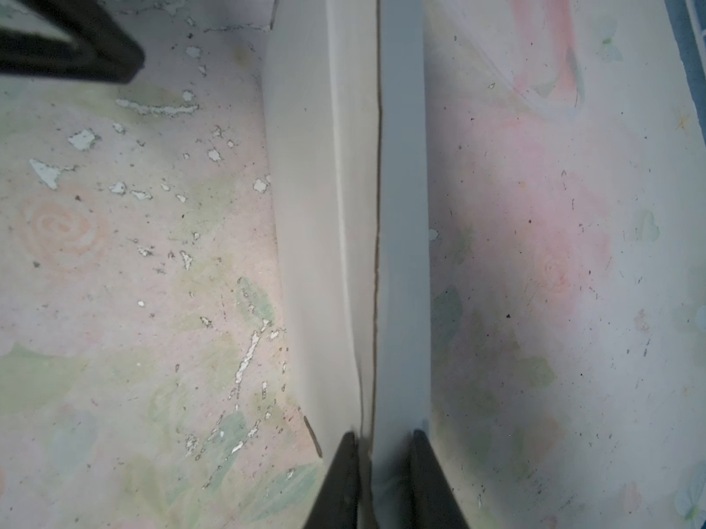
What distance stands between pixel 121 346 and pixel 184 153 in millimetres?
113

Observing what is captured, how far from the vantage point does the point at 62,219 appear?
180mm

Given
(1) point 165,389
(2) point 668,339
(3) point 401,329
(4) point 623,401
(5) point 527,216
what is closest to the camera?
(3) point 401,329

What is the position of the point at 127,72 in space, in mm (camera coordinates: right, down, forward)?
(-77, -62, 114)

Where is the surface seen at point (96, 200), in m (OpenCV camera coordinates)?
(-0.142, -0.033, 0.184)

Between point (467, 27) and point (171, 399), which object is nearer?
point (171, 399)

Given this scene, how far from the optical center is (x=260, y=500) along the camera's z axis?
204 mm

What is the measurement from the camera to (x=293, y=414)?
0.210m

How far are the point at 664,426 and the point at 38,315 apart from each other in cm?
60.0

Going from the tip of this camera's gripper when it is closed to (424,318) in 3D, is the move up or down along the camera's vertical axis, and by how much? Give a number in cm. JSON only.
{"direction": "up", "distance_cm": 3.9}

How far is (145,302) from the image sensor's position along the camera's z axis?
0.189 meters

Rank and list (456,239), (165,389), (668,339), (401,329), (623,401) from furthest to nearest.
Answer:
(668,339)
(623,401)
(456,239)
(165,389)
(401,329)

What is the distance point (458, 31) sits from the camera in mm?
250

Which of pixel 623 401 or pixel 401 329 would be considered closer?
pixel 401 329

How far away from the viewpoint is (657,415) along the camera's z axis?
1.069ft

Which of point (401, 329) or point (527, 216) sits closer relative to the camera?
point (401, 329)

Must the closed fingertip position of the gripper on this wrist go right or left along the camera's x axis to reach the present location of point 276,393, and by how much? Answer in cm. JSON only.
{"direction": "left", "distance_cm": 5.9}

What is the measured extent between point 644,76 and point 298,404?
0.481 meters

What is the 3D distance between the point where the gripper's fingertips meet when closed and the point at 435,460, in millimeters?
21

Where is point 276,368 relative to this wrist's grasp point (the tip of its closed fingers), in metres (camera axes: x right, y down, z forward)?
(-0.059, 0.013, 0.116)

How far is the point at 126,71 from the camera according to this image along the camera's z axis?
4.48 inches

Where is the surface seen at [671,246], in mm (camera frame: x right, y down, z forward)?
(391, -22, 331)

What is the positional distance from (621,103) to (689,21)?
168 millimetres

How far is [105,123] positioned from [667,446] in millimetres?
626

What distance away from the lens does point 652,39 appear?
32.0 cm

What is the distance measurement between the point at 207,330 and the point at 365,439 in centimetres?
15.0

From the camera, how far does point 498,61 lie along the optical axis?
0.856 ft
